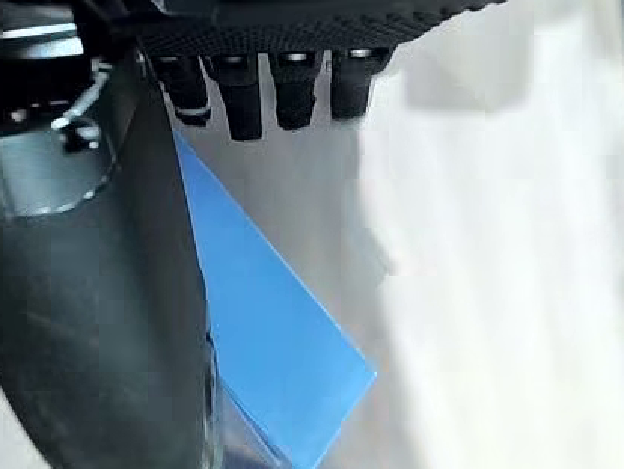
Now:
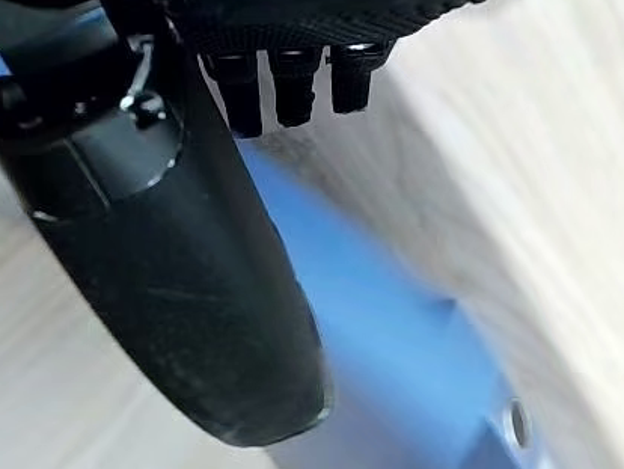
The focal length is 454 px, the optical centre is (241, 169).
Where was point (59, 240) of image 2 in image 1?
on the gripper
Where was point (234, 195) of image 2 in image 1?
on the gripper
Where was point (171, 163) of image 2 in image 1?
moved
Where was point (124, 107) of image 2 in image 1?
moved
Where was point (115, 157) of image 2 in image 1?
moved
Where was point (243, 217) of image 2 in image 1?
on the gripper
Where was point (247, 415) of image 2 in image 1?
on the gripper
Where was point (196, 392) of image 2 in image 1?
on the gripper
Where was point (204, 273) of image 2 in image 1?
on the gripper
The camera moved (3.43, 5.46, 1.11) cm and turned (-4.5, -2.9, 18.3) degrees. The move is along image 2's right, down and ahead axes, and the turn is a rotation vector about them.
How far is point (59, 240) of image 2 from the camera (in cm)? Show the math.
In image 1: it moves with the camera, so can't triangulate
Depth by eye ≈ 6.5 cm
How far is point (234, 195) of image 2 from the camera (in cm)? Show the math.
In image 1: it moves with the camera, so can't triangulate
Depth by eye ≈ 7.2 cm
